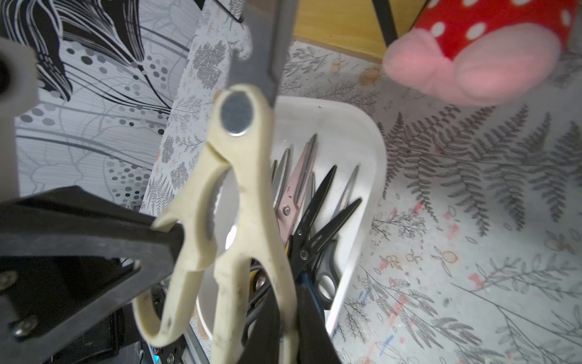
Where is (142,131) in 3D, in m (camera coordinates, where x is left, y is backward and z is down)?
(0.386, -0.537, -0.124)

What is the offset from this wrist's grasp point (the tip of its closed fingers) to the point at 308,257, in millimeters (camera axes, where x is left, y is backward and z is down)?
(-19, -110, 21)

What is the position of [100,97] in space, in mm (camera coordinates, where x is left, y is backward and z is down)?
(420, -454, -176)

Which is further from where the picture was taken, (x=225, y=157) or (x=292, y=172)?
(x=292, y=172)

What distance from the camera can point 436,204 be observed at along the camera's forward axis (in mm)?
170

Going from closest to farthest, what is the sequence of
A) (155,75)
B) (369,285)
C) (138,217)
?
(138,217)
(369,285)
(155,75)

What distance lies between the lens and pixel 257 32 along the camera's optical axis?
7.7 centimetres

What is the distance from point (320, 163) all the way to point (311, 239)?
80 mm

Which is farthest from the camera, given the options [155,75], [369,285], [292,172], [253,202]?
[155,75]

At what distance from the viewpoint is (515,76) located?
0.100 metres

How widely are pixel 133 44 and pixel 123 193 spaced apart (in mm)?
357

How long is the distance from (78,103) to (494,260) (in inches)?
27.40

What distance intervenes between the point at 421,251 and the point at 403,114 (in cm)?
11.6

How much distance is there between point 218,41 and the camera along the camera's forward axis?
1.324ft

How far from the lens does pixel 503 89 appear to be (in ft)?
0.350

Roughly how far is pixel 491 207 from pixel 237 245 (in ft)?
0.605

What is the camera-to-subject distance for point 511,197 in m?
0.145

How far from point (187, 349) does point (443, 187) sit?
42.5 centimetres

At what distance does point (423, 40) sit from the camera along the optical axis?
0.457 ft

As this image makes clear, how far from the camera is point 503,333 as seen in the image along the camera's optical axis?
5.51 inches

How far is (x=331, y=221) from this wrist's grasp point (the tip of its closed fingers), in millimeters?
123

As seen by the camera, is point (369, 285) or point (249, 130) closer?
point (249, 130)

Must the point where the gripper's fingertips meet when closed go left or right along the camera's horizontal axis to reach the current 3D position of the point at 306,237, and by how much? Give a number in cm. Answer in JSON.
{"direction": "right", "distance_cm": 2.0}

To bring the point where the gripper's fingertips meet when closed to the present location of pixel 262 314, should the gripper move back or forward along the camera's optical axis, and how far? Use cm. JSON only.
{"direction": "back", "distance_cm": 2.1}

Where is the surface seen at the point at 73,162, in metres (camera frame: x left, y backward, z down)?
(0.497, -0.470, -0.043)

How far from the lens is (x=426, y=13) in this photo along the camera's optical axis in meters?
0.141

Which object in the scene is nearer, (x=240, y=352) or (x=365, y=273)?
(x=240, y=352)
